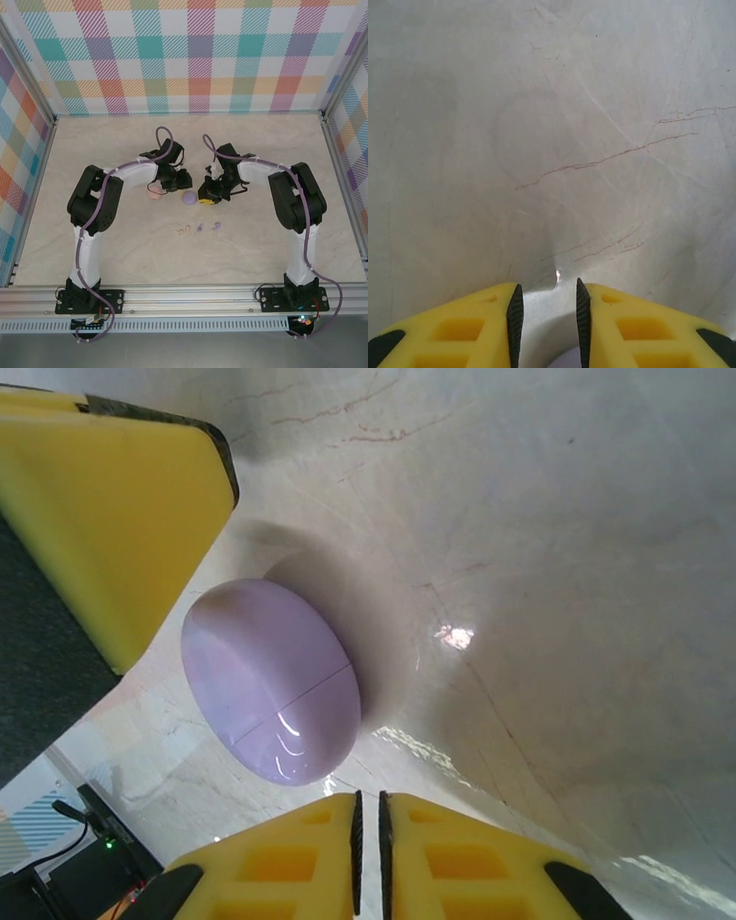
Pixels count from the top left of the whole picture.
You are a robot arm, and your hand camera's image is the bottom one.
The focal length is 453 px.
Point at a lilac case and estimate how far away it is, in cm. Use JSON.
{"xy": [270, 696], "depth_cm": 8.7}
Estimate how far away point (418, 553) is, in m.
0.075
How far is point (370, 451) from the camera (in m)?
0.072
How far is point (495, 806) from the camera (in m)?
0.089
